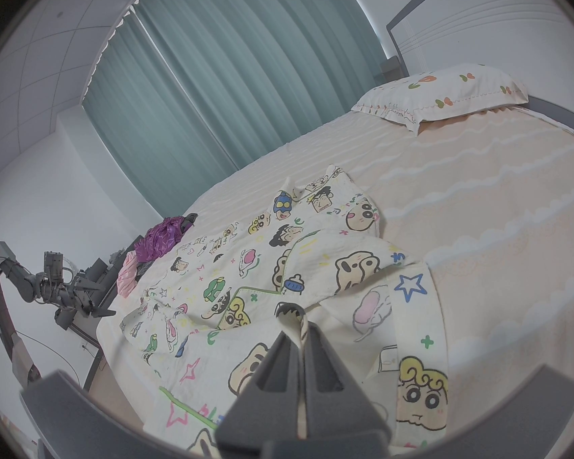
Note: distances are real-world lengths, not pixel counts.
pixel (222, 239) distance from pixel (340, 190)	27 centimeters
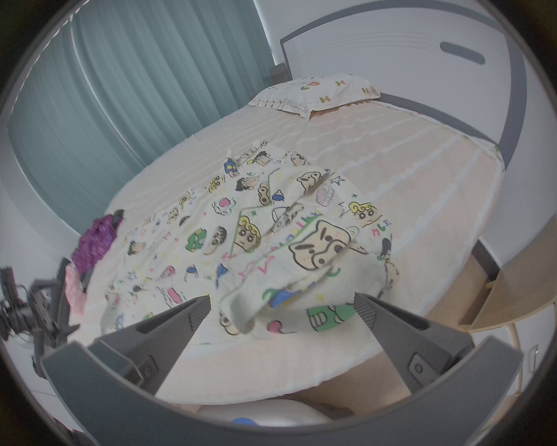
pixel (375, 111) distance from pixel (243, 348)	69 centimeters
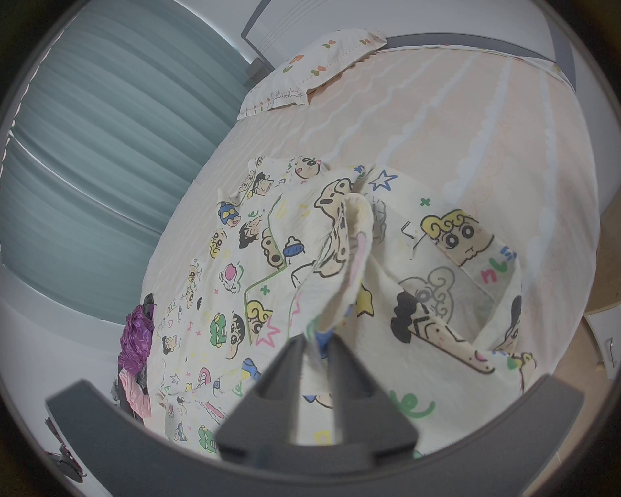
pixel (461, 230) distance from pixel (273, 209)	16 centimeters
